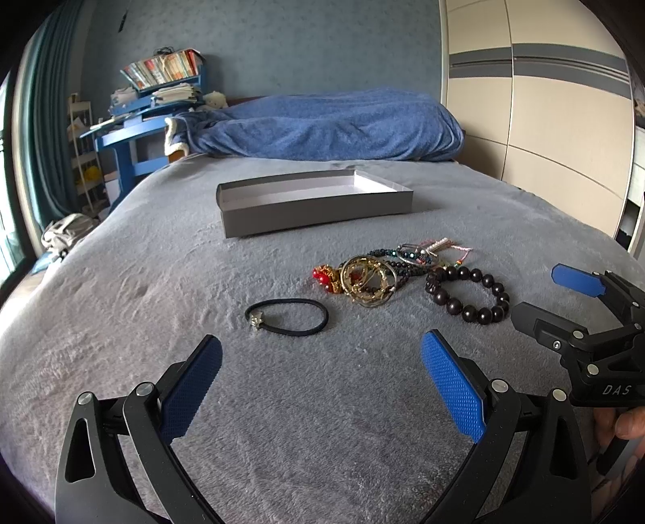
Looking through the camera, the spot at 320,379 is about 136 millimeters away.
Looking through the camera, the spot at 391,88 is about 1118 millimeters away.
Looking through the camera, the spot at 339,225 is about 329 millimeters away.
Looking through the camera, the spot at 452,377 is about 76 millimeters away.
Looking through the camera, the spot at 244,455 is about 91 millimeters away.
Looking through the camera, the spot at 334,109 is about 1049 millimeters away.
